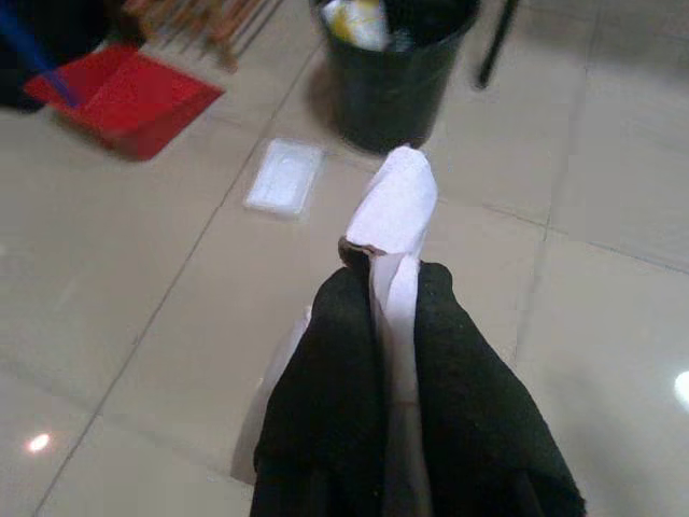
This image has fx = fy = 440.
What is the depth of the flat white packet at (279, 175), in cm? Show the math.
Actual size: about 11.4 cm
Endpoints: (259, 167), (311, 189)
Size in pixels = sqrt((311 - 259)^2 + (189 - 167)^2) = 56 px
Depth = focal length * actual size / size in pixels = 440 * 11.4 / 56 = 89.6 cm
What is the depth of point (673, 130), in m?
0.875
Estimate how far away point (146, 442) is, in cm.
64.2
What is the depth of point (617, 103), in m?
0.902
